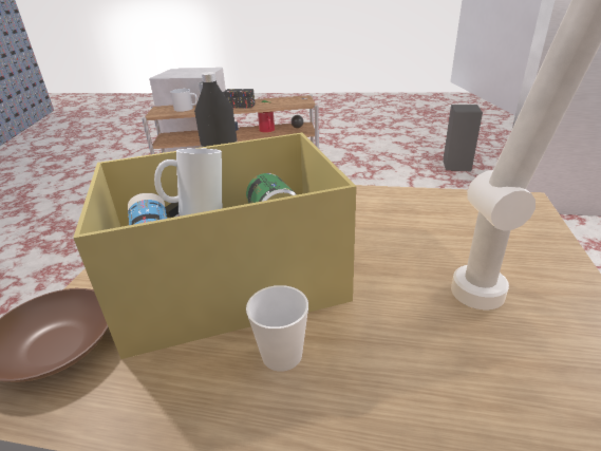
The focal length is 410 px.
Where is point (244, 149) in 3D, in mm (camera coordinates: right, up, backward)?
(-107, 146, -778)

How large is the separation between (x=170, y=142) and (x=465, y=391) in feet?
5.899

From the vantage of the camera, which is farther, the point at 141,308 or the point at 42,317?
the point at 42,317

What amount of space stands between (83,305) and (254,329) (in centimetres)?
34.1

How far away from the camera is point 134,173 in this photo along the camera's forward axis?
0.738 metres

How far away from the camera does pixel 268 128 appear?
2020 millimetres

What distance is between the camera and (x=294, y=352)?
56.7 centimetres

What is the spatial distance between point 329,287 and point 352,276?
0.043m

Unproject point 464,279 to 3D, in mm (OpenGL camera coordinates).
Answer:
(275, -90, -688)

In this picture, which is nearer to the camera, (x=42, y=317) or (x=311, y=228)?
(x=311, y=228)

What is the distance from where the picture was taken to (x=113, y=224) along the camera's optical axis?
2.357 feet

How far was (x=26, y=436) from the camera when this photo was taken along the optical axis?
0.515 m

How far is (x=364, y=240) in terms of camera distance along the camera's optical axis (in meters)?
0.863

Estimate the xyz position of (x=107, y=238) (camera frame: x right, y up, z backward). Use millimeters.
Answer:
(-245, -16, -514)

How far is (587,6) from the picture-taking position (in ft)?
1.539

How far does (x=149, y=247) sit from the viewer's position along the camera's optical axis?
0.539 metres

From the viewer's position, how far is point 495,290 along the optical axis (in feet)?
2.166

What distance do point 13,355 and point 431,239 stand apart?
2.532ft

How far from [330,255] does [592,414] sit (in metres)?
0.389

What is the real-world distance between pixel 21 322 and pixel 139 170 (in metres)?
0.316
